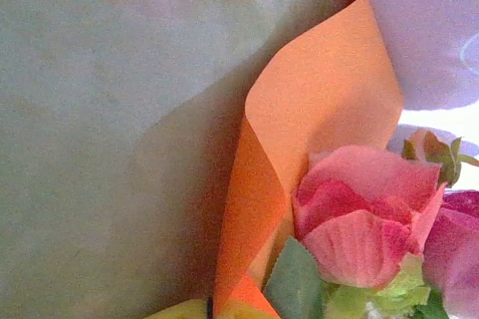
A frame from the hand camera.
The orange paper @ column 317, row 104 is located 8.4 centimetres from the end effector's fingertips.
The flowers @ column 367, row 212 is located 6.3 centimetres from the end effector's fingertips.
